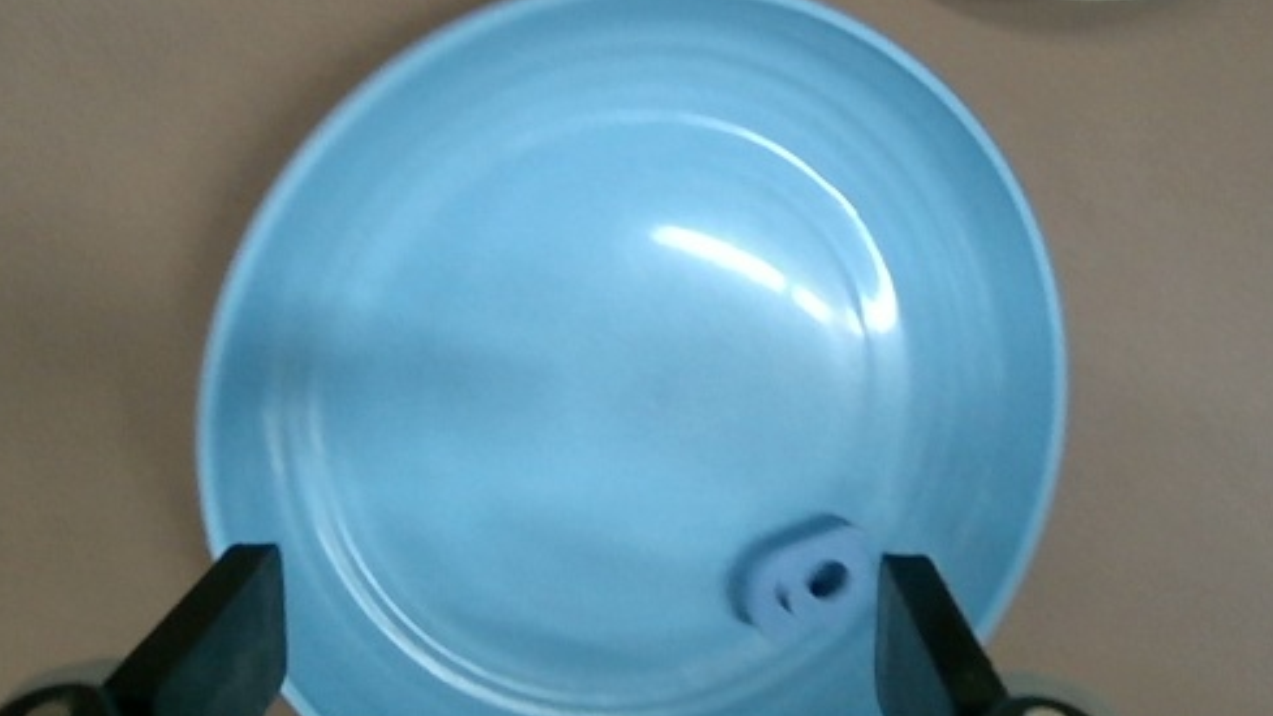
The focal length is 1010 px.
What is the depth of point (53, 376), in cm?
21.7
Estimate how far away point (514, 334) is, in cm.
23.5
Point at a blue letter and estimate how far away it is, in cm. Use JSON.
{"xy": [797, 574], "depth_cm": 25.2}
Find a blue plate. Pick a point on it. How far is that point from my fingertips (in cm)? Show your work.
Where the fingertips would meet: at (582, 601), depth ~ 16.4 cm
Blue plate: at (456, 368), depth ~ 23.2 cm
Forward = object depth - fingertip depth = 23.2 - 16.4 = 6.8 cm
Right of the fingertips ~ -3.3 cm
Down from the fingertips ~ -2.8 cm
Straight-line distance = sqrt(forward**2 + right**2 + down**2) = sqrt(6.8**2 + (-3.3)**2 + (-2.8)**2) = 8.1 cm
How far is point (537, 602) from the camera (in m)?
0.243
